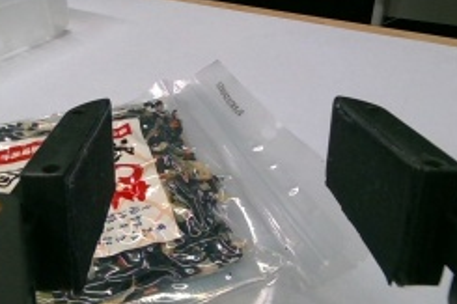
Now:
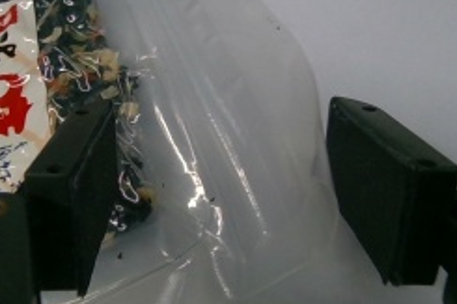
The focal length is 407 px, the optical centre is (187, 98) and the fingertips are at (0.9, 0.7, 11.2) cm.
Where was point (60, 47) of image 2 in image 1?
[167, 154]
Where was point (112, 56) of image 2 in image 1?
[203, 166]
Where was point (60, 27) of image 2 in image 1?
[165, 142]
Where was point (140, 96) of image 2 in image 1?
[228, 192]
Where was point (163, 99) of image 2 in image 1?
[244, 196]
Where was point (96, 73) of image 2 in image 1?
[194, 174]
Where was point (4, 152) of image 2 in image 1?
[134, 210]
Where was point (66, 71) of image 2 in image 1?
[172, 169]
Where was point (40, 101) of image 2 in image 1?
[155, 184]
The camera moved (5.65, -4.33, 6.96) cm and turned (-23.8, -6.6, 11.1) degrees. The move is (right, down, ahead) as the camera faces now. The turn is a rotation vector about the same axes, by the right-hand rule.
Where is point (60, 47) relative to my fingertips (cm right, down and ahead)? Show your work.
In image 1: (167, 154)
Lens distortion: small
Corrected for the turn = (167, 154) rotated by (23.8, 6.6, -11.1) degrees = (209, -19)
Disparity in x = 209 - 60 = 149 px
Pixels from centre = 209 - 187 = 22 px
Depth = (focal length · move right - pixels from centre · move ahead) / disparity = (407 · 5.65 - 22 · 6.96) / 149 = (2299.55 - 153.12) / 149 = 2146.43 / 149 = 14.4 cm
Right of the camera = (x - centre x) · depth / focal length = (60 - 187) · 14.4 / 407 = -4.5 cm
Down from the camera = (y - centre y) · depth / focal length = (47 - 98) · 14.4 / 407 = -1.8 cm
Offset = (right, down, depth) - fingertips = (-4.5, -1.8, 14.4) - (0.9, 0.7, 11.2) = (-5.4, -2.5, 3.2) cm
Between the fingers? no
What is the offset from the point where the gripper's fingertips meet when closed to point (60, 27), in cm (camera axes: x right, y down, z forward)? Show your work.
In image 1: (165, 142)
Lens distortion: small
Corrected for the turn = (165, 142) rotated by (23.8, 6.6, -11.1) degrees = (205, -32)
Disparity in x = 205 - 60 = 145 px
Pixels from centre = 205 - 187 = 18 px
Depth = (focal length · move right - pixels from centre · move ahead) / disparity = (407 · 5.65 - 18 · 6.96) / 145 = (2299.55 - 125.28) / 145 = 2174.27 / 145 = 15.0 cm
Right of the camera = (x - centre x) · depth / focal length = (60 - 187) · 15.0 / 407 = -4.7 cm
Down from the camera = (y - centre y) · depth / focal length = (27 - 98) · 15.0 / 407 = -2.6 cm
Offset = (right, down, depth) - fingertips = (-4.7, -2.6, 15.0) - (0.9, 0.7, 11.2) = (-5.6, -3.3, 3.8) cm
Between the fingers? no
